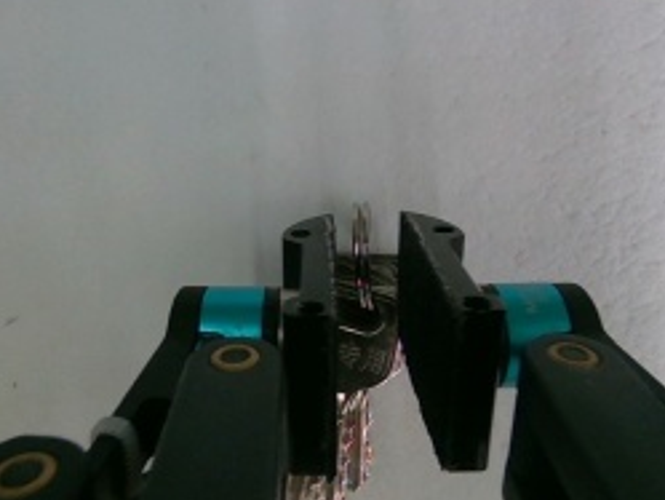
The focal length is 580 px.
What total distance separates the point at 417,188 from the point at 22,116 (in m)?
0.083

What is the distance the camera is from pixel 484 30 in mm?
119

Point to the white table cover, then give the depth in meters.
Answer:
(607, 84), 0.121 meters

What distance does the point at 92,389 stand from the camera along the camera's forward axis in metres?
0.122

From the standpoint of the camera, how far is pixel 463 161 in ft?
0.400

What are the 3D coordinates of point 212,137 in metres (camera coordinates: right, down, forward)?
(-0.025, -0.023, 0.118)

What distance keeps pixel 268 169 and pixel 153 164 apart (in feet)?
0.078

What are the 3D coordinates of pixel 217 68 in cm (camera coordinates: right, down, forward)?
(-2.3, -3.7, 11.7)

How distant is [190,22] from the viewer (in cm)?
11.5

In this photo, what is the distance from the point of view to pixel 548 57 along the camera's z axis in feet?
0.394

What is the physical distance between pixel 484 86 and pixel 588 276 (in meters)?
0.046

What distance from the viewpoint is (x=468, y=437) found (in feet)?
0.258

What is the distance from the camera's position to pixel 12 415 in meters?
0.121

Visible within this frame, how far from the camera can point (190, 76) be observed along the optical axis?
11.6cm

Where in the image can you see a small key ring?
(359, 274)

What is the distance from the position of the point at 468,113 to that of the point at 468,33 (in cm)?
1.6
